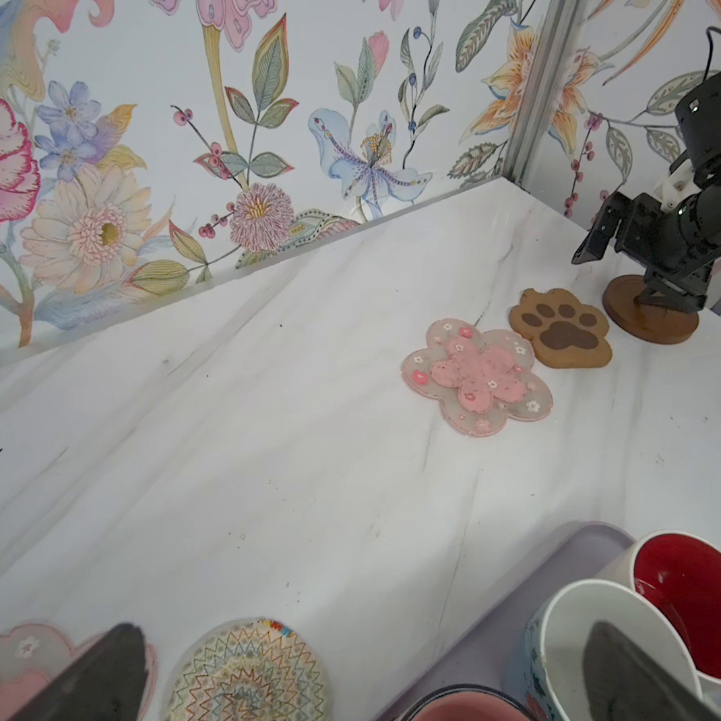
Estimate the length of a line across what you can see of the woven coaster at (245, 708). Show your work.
Physical size: about 10.8 cm
Edge pixels: (164, 712), (331, 712)
Size in the image = 331 - 164 = 167 px
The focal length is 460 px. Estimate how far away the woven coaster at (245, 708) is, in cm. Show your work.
Distance = focal length * physical size / size in the image = 460 * 10.8 / 167 = 29.7 cm
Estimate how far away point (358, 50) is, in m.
0.531
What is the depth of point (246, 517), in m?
0.376
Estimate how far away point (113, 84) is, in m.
0.413
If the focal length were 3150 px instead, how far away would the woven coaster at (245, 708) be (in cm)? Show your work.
Distance = focal length * physical size / size in the image = 3150 * 10.8 / 167 = 203.7 cm
